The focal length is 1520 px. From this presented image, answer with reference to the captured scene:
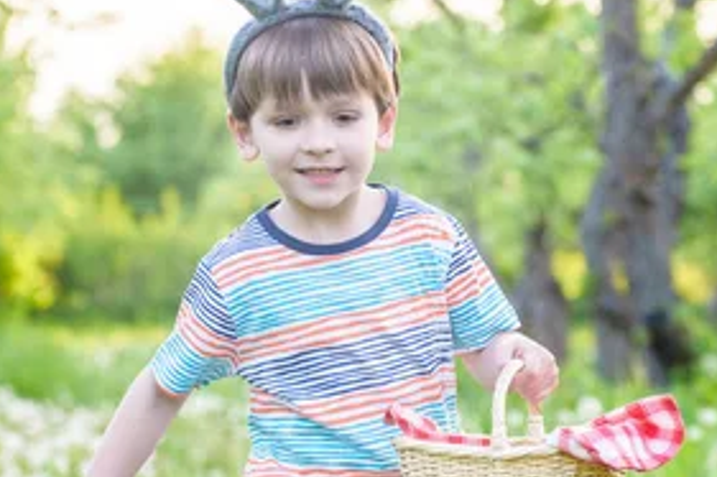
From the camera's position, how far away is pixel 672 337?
11386mm

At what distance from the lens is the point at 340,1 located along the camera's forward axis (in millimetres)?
2991

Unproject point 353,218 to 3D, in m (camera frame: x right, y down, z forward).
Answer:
(-0.01, -0.04, 3.01)

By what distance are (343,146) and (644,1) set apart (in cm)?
1278

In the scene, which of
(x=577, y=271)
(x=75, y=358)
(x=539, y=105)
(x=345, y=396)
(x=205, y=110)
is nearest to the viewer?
(x=345, y=396)

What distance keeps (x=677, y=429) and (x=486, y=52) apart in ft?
38.7

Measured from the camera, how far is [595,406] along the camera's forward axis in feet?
26.3

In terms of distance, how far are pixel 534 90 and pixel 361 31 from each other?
11.2 metres

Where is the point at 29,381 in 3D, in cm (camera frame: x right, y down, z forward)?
(-331, 143, 1528)

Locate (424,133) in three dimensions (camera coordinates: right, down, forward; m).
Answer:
(0.73, -1.15, 16.69)

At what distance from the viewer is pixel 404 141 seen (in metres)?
17.9

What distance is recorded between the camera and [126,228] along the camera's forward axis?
149 ft

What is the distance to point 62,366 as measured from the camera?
16473mm

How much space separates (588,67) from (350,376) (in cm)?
1078

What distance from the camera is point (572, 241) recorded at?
32892 mm

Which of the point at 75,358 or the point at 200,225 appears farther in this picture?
the point at 200,225

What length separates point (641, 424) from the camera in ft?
8.55

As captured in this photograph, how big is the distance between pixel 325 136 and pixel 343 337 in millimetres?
387

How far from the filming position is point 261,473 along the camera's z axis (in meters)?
2.97

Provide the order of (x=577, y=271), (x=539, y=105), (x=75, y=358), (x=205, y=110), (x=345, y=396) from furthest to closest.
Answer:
(x=205, y=110), (x=577, y=271), (x=75, y=358), (x=539, y=105), (x=345, y=396)

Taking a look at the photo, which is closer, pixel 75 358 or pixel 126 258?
pixel 75 358

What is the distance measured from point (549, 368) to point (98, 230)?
42.8 m

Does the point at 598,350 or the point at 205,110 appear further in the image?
the point at 205,110
